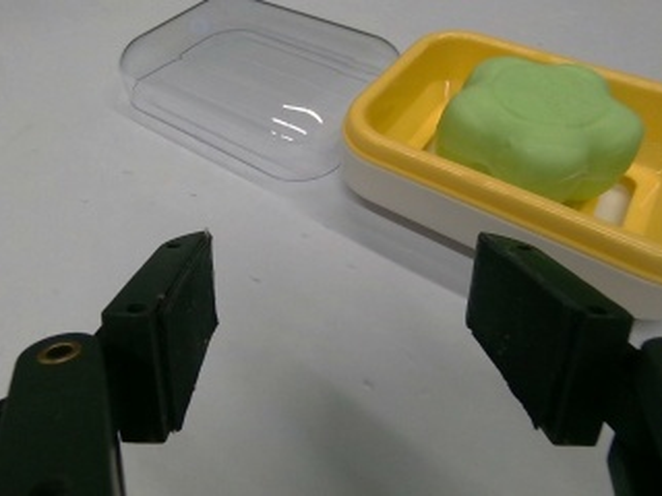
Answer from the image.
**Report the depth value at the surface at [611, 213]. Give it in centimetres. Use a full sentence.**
The distance between the lens and the surface at [611, 213] is 17.8 cm.

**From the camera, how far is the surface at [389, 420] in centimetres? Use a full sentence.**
The camera is separated from the surface at [389, 420] by 13.5 cm.

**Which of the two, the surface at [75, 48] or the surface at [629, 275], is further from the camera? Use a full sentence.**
Of the surface at [75, 48] and the surface at [629, 275], the one sitting further away is the surface at [75, 48].

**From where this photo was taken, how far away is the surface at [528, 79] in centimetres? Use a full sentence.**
In this image, the depth of the surface at [528, 79] is roughly 16.2 cm.

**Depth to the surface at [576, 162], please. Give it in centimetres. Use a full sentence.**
The surface at [576, 162] lies at roughly 14.4 cm from the camera.

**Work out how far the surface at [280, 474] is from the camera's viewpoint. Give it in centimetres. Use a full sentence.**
The distance between the lens and the surface at [280, 474] is 12.5 cm.

